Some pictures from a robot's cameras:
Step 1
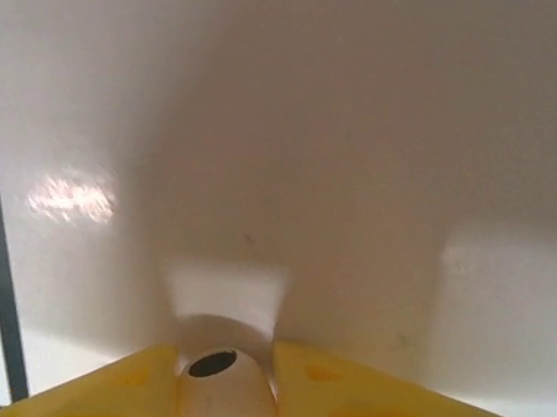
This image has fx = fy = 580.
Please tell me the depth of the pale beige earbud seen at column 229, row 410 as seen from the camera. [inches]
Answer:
3.4
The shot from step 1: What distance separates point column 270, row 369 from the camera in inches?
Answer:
3.8
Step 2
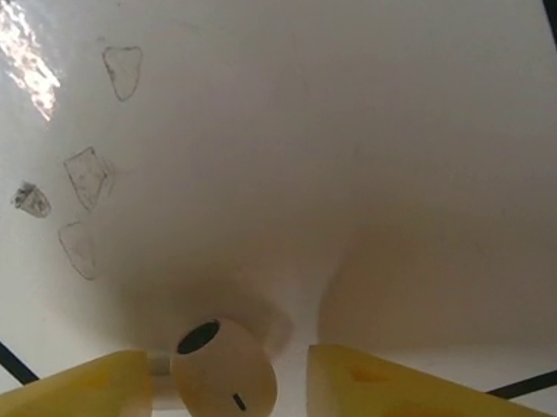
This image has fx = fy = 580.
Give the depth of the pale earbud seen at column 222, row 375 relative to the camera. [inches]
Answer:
3.6
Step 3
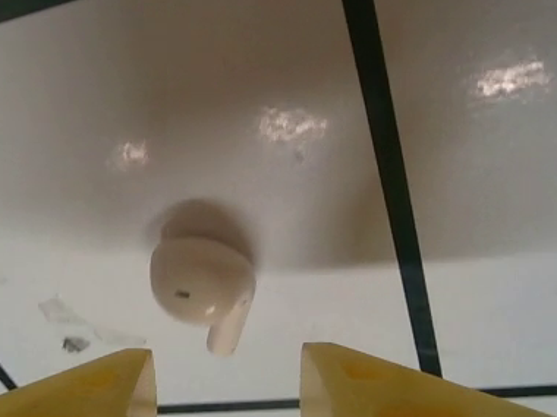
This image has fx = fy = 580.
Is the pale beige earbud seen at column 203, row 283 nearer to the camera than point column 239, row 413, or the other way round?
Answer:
pale beige earbud seen at column 203, row 283
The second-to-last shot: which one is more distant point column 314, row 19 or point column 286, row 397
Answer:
point column 286, row 397
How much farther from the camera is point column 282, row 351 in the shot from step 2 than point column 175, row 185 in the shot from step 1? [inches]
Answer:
0.9
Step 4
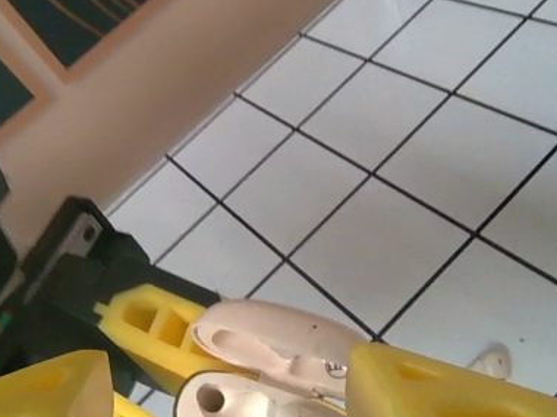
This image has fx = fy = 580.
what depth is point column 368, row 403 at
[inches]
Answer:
3.1
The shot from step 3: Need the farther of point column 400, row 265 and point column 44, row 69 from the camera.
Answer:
point column 400, row 265
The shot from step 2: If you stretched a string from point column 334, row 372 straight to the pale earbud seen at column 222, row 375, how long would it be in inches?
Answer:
0.7
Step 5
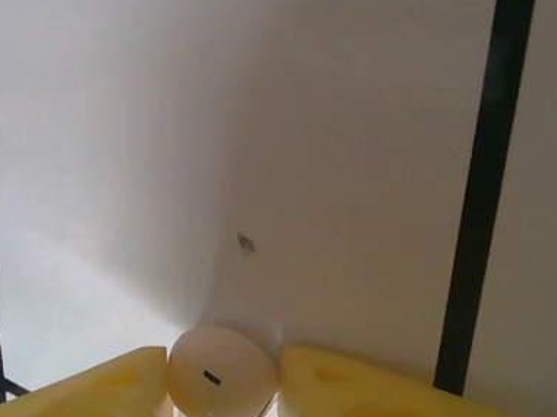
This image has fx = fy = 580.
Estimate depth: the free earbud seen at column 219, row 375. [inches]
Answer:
3.6
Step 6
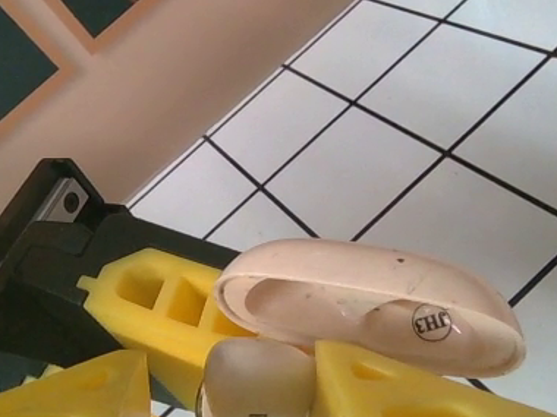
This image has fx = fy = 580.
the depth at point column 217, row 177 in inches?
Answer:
19.3
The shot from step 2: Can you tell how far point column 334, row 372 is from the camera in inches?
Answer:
3.2
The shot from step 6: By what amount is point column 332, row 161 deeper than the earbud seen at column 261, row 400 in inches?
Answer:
13.9
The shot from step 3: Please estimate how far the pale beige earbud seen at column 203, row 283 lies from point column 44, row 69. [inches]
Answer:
1.7
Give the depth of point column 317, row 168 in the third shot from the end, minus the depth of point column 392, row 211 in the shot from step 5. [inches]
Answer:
17.1
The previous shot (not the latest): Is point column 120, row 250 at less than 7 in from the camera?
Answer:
Yep
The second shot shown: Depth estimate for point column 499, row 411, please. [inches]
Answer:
2.8
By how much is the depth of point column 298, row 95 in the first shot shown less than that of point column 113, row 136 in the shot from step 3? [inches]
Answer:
0.8
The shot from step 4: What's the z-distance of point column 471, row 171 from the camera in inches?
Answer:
17.8
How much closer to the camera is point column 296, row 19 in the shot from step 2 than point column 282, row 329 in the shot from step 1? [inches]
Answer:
0.9
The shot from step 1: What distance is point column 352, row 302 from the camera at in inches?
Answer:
3.5
